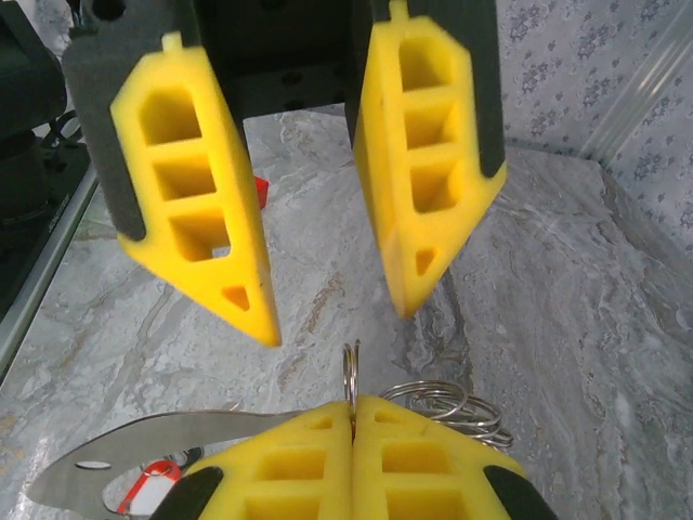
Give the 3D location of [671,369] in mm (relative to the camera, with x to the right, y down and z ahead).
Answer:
(306, 103, 395)

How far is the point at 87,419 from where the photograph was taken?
9.69 inches

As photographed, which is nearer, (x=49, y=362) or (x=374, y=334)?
(x=49, y=362)

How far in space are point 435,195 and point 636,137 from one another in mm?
761

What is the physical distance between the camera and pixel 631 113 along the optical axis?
2.234 ft

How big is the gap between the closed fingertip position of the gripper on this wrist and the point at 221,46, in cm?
9.7

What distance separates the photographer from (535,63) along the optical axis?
0.625 m

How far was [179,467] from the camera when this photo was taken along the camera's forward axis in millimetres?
237

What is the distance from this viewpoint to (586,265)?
483 millimetres

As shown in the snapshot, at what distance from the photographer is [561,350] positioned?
0.379 m

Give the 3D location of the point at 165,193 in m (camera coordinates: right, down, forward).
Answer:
(-0.036, -0.013, 0.084)

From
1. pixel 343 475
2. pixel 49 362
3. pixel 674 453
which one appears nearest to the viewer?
pixel 343 475

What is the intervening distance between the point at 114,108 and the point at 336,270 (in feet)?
1.011

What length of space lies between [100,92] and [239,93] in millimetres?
53

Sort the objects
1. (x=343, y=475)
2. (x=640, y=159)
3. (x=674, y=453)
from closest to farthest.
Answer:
(x=343, y=475)
(x=674, y=453)
(x=640, y=159)

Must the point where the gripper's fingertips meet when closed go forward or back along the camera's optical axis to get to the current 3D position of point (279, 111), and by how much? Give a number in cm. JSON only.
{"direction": "forward", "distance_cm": 4.5}

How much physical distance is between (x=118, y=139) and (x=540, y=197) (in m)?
0.583

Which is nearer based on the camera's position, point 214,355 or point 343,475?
point 343,475

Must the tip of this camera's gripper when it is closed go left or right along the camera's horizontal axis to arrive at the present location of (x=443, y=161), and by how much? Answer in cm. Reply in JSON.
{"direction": "right", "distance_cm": 1.9}

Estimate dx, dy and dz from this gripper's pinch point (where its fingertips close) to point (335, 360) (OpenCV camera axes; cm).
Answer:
(-1.1, 3.9, 22.2)

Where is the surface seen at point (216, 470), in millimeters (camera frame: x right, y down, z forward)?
(-20, 32, 64)

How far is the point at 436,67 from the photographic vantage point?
0.087 m

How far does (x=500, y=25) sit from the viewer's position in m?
0.580

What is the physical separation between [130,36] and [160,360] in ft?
0.810

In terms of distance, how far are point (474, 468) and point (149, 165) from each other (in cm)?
7.7

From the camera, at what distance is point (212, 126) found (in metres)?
0.081

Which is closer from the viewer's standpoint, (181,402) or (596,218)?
(181,402)
